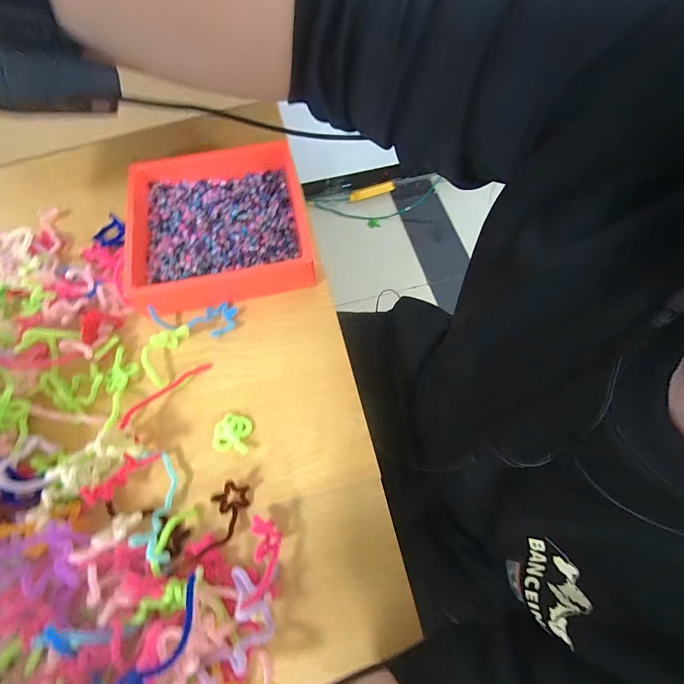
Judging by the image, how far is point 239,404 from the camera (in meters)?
0.433

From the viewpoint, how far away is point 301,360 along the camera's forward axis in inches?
17.91

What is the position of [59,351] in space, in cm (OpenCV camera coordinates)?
(-33.7, 1.1, 42.6)

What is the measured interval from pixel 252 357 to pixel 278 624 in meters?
0.288

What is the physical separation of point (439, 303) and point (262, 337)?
1175 mm

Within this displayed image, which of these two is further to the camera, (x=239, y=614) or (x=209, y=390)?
(x=209, y=390)

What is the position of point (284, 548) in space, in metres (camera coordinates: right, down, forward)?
(-0.061, 0.218, 0.368)

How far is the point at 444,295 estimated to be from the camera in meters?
1.501

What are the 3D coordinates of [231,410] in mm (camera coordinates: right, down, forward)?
(-135, 83, 432)

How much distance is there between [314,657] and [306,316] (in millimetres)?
369

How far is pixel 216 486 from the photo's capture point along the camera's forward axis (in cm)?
39.3

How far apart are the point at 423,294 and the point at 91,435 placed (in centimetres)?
127.7

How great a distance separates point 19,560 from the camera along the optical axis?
32.5 centimetres

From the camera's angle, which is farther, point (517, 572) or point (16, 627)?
point (16, 627)

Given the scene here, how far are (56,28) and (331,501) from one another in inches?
16.66

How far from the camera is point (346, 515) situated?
1.239 ft

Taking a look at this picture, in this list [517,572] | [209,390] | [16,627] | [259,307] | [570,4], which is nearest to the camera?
[570,4]

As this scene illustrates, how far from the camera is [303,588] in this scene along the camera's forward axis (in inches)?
13.94

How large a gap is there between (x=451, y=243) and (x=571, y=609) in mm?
1398

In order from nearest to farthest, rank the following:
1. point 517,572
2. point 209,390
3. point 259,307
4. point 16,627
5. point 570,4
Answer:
point 570,4, point 517,572, point 16,627, point 209,390, point 259,307

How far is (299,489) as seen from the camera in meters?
0.392

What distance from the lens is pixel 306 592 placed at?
1.155 feet

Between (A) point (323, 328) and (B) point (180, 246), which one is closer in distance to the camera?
(A) point (323, 328)
